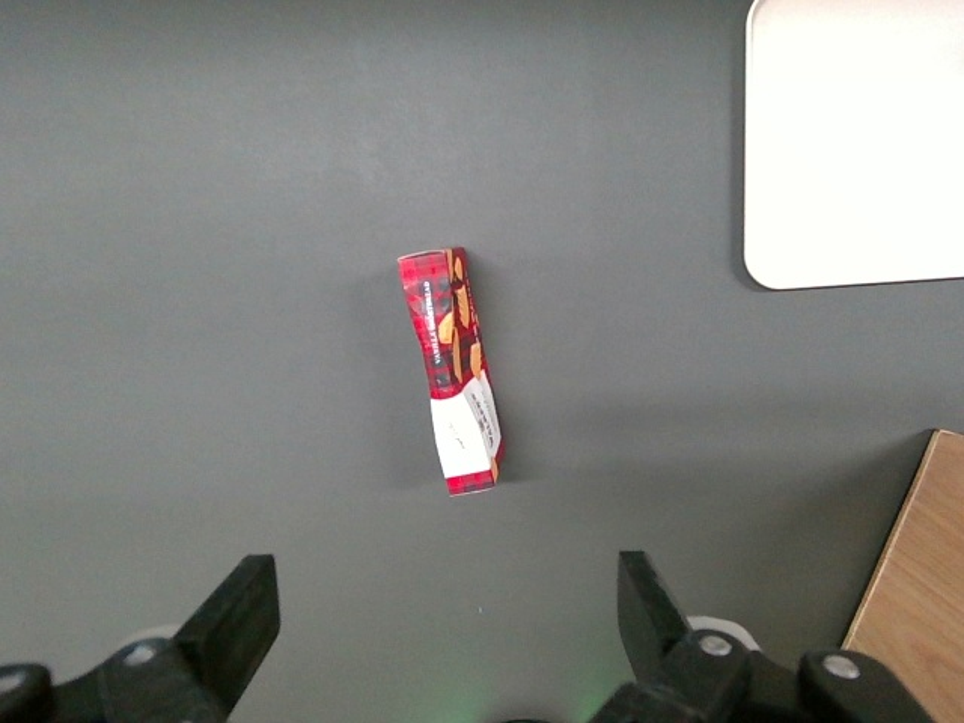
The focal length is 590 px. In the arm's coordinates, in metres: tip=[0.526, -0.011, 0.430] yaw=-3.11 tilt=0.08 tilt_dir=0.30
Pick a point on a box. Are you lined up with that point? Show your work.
Box: at (437, 286)
Spot straight below the gripper: (503, 342)
Error right in the image ~ -0.050 m
Error up in the image ~ 0.060 m
Image right, in the arm's axes = (cos(yaw), sin(yaw)) = (cos(-3.11), sin(-3.11)) = (-1.000, -0.032)
Image up, in the arm's axes = (-sin(yaw), cos(yaw)) = (0.032, -1.000)
Move = error right * image right + error up * image up = -0.050 * (-1.000, -0.032) + 0.060 * (0.032, -1.000) = (0.052, -0.058) m
Goal = tip + move = (0.526, -0.011) + (0.052, -0.058) = (0.578, -0.069) m
Length of the move = sqrt(0.052**2 + (-0.058)**2) = 0.078 m
Lined up (within 0.02 m)? 0.078 >= 0.02, so no
